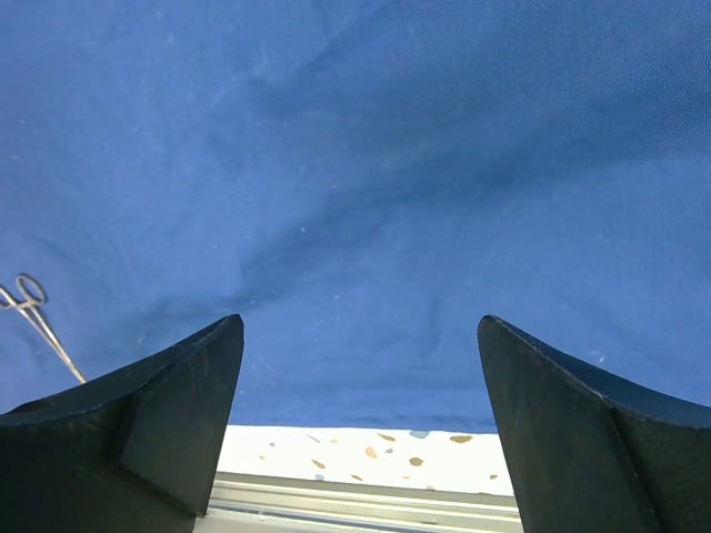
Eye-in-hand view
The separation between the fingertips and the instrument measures 334 mm.
